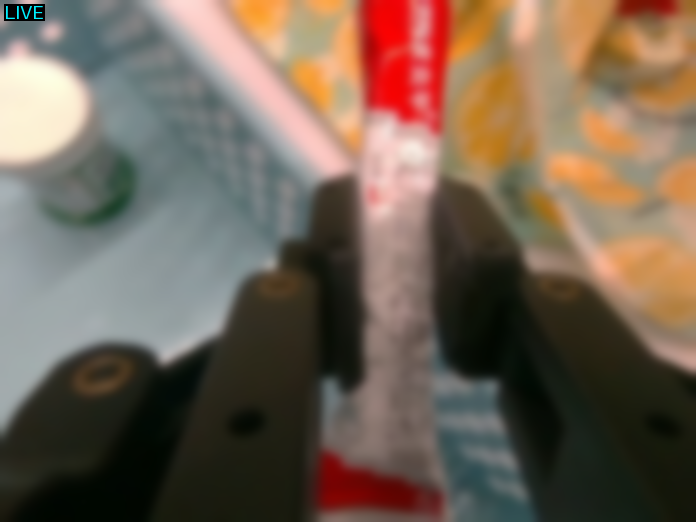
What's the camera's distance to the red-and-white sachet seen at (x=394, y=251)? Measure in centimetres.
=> Estimated at 10.1 centimetres.
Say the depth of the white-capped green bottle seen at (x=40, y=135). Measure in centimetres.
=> Roughly 15.2 centimetres from the viewpoint.
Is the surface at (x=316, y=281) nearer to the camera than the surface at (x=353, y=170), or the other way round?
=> The surface at (x=316, y=281), it seems.
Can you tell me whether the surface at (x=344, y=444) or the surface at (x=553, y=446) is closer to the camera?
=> It looks like the surface at (x=553, y=446) is nearer.
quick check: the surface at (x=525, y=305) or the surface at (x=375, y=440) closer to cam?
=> That's the surface at (x=525, y=305).
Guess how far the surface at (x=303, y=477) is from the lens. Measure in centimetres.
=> Close to 4.8 centimetres.
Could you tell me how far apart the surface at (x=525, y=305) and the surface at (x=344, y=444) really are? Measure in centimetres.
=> 4.8 centimetres
